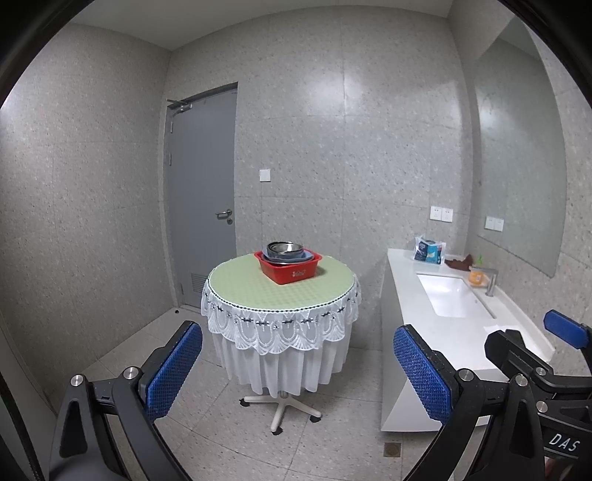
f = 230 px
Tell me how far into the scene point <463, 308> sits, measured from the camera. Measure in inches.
35.7 in

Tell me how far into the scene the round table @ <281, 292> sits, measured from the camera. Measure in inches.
30.0 in

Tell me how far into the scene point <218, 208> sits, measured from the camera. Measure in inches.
70.5 in

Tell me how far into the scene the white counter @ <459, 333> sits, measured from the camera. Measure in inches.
23.4 in

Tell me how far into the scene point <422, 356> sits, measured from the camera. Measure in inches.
3.2 in

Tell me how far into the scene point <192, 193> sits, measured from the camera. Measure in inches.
72.2 in

